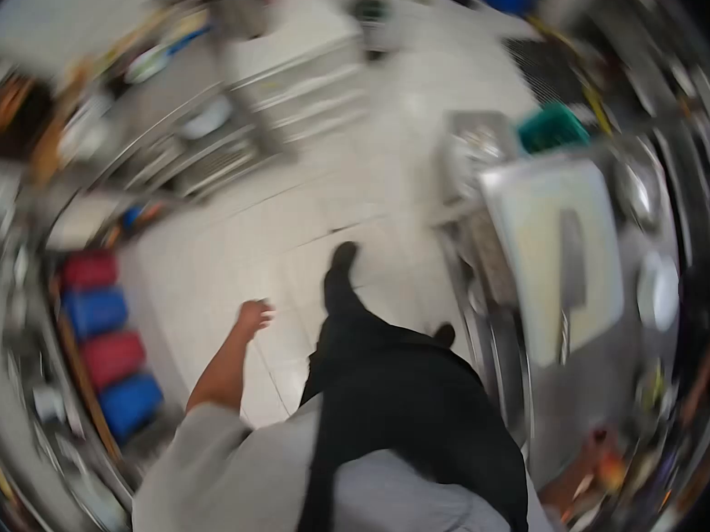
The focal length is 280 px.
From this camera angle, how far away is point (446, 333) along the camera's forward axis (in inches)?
52.18

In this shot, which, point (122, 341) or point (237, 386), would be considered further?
point (122, 341)

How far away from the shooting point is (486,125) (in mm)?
937

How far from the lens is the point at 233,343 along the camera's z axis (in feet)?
1.710

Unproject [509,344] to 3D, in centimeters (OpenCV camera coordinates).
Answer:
(51.0, 25.7, 79.1)

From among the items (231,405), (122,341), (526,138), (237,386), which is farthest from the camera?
(122,341)

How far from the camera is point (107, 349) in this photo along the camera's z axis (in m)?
1.129

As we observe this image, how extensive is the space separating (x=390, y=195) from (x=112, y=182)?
1.220 m

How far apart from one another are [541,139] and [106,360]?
97.24 inches

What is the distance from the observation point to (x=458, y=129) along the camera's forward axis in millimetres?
1004

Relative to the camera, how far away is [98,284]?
3.687ft

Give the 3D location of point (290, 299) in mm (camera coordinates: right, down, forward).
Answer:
(-320, 167, 1360)

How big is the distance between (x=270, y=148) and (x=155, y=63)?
65.6 centimetres

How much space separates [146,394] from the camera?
1.383 m

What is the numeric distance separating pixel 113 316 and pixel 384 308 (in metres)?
1.616

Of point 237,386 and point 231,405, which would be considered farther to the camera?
point 237,386

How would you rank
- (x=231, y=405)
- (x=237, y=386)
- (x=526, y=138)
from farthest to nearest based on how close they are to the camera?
(x=526, y=138) → (x=237, y=386) → (x=231, y=405)

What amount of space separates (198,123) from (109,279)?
1256mm

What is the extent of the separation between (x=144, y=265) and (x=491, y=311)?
5.939 ft

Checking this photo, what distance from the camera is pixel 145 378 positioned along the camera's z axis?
4.642 feet

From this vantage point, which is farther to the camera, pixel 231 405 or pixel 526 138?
pixel 526 138

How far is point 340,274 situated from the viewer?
125.2 centimetres

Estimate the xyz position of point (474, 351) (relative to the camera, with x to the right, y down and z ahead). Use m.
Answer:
(0.559, 0.394, 1.174)
